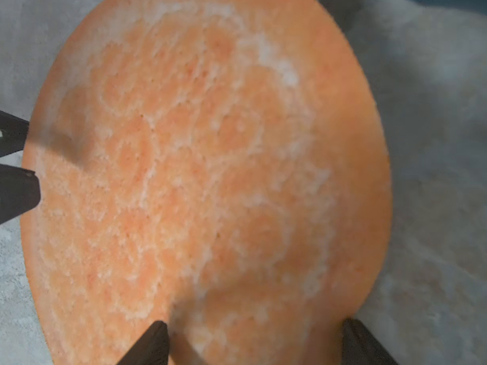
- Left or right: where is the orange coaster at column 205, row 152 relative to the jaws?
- left
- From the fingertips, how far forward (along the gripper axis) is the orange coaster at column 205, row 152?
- 1.1in
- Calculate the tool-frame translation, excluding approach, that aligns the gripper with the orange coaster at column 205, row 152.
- left 0.7in / up 2.0in
